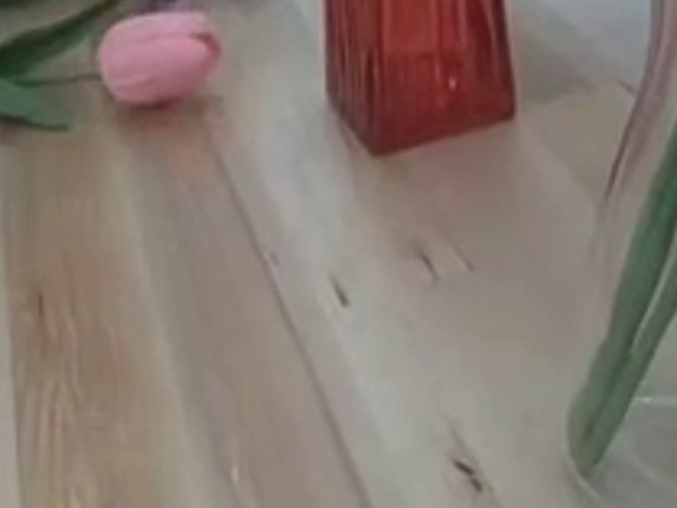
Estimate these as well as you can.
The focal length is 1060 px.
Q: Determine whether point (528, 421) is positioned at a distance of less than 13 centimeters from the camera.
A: no
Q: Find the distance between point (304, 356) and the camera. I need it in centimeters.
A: 27.7 centimeters
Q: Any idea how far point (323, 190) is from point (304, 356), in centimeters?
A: 8.0 centimeters
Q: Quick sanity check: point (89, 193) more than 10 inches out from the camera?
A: yes
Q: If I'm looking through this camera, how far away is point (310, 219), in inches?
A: 12.9 inches
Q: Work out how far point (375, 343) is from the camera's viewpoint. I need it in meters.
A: 0.277 meters
